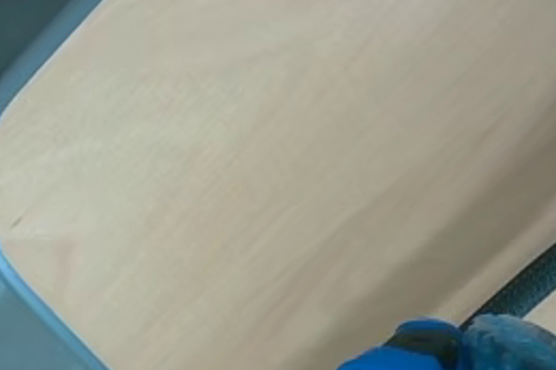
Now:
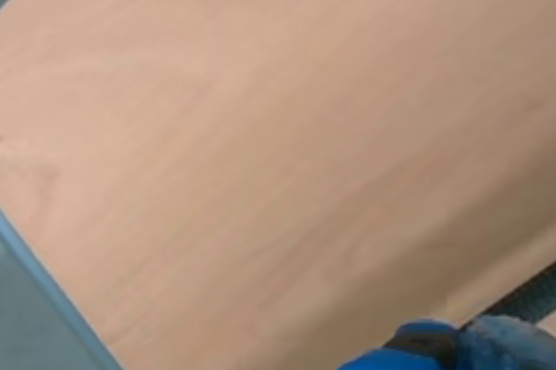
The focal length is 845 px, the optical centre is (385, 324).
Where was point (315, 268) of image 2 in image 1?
[311, 300]
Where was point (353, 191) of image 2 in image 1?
[338, 227]
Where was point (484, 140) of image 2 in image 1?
[448, 168]
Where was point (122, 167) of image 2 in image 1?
[130, 232]
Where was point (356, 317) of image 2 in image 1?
[353, 339]
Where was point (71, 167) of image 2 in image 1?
[84, 237]
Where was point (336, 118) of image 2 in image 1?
[315, 166]
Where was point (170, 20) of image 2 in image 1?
[158, 98]
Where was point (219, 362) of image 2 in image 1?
out of view
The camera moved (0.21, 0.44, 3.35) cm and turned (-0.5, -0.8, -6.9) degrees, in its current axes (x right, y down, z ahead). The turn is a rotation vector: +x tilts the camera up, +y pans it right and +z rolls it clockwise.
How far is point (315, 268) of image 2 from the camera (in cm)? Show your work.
Same point in image 1: (311, 300)
Lens distortion: small
With the camera's turn undone = (311, 300) rotated by (0.5, 0.8, 6.9) degrees = (327, 285)
Parallax in y = 285 - 268 = 17 px
Pixels from centre = 285 - 324 = -39 px
Depth = (focal length * move down - pixels from centre * move ahead) / parallax = (845 * 0.44 - (-39) * 3.35) / 17 = (371.8 - (-130.65)) / 17 = 502.45 / 17 = 29.6 cm
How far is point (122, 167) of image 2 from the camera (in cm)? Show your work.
Same point in image 1: (130, 232)
Lens distortion: small
With the camera's turn undone = (130, 232) rotated by (0.5, 0.8, 6.9) degrees = (156, 196)
Parallax in x = 156 - 122 = 34 px
Pixels from centre = 156 - 385 = -229 px
Depth = (focal length * move right - pixels from centre * move ahead) / parallax = (845 * 0.21 - (-229) * 3.35) / 34 = (177.45 - (-767.15)) / 34 = 944.6 / 34 = 27.8 cm
